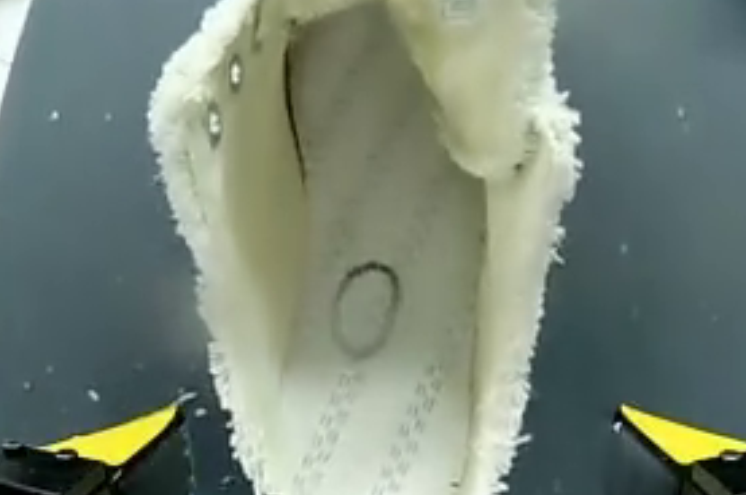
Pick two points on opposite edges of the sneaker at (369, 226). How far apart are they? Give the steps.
True size ≈ 8.1 cm
Edge pixels: (191, 254), (572, 195)
Size in the image = √((572 - 191)² + (254 - 195)²) = 386 px
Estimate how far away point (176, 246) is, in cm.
20.1
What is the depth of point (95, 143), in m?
0.213
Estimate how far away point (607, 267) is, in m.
0.213
